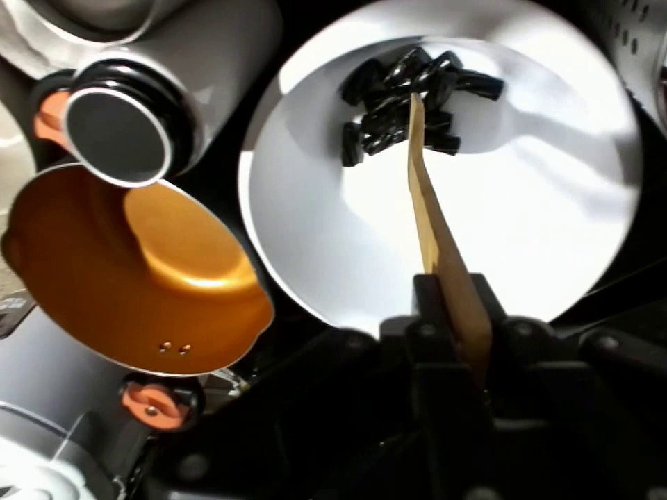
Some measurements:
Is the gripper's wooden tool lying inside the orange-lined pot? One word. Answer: No
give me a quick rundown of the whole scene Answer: A black gripper holds a wooden utensil over a wide white bowl or pan with a small pile of shiny black twisted pieces in it. To the left is a pot with an orange interior, next to light-coloured cylindrical containers with black and orange parts. Part of a perforated light-coloured item shows at the top right, and the gaps between things are dark.
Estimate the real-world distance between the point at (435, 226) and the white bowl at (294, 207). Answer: roughly 26.2 cm
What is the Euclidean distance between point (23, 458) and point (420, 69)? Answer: roughly 55.2 cm
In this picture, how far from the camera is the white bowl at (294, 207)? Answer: roughly 43.1 cm
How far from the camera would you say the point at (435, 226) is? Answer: roughly 17.9 cm
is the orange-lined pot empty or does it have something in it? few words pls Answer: Looks empty
